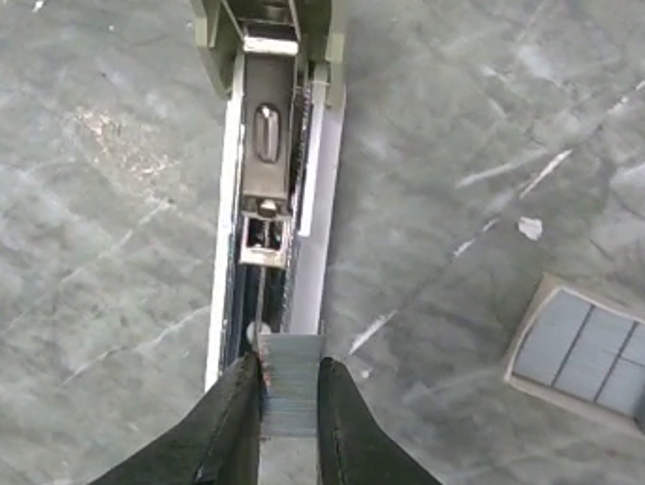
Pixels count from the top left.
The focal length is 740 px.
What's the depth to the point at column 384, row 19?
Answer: 19.2 cm
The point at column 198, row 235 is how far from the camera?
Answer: 20.6 cm
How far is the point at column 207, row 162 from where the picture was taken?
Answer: 20.2 cm
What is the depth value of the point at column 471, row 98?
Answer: 19.5 cm
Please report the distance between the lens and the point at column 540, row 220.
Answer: 20.0 cm
